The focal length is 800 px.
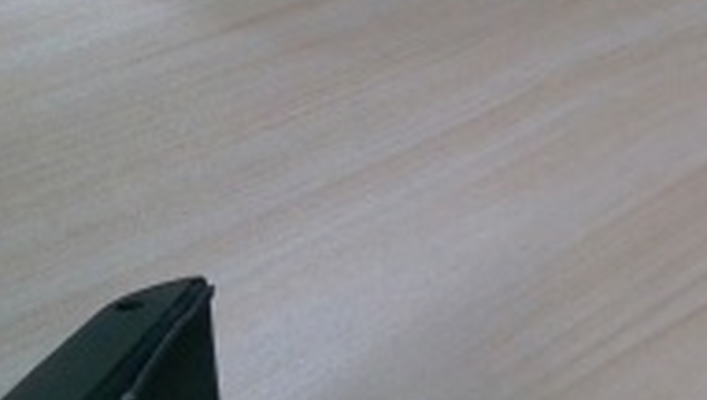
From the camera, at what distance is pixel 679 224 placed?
178 millimetres

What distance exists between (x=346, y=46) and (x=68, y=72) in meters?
0.060

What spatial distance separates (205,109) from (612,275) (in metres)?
0.093

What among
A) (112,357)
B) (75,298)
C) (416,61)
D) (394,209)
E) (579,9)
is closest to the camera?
(112,357)

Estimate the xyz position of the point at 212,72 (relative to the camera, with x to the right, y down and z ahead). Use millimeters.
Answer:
(-29, -27, 178)

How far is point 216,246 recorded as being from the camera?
6.07 inches

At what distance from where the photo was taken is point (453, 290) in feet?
0.518

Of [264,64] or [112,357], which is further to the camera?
[264,64]

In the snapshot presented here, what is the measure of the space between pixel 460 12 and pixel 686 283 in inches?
3.42

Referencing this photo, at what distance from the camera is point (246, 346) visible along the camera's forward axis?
0.144m

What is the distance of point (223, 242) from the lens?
0.155m

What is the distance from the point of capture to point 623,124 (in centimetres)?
19.4

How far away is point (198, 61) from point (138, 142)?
0.083ft

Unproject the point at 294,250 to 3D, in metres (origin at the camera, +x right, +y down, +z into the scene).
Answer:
(-0.011, 0.010, 0.157)

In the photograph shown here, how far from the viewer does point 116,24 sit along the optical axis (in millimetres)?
181

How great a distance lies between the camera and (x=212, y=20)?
0.187 metres

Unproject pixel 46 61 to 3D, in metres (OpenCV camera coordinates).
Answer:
(-0.061, -0.028, 0.172)

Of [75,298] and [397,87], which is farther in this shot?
[397,87]

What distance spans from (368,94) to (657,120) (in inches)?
2.90

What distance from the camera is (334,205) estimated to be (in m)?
0.164

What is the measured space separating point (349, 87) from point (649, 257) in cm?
7.7

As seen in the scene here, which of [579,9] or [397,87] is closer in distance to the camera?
[397,87]

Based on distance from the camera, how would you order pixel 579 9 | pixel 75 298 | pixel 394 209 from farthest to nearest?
pixel 579 9, pixel 394 209, pixel 75 298
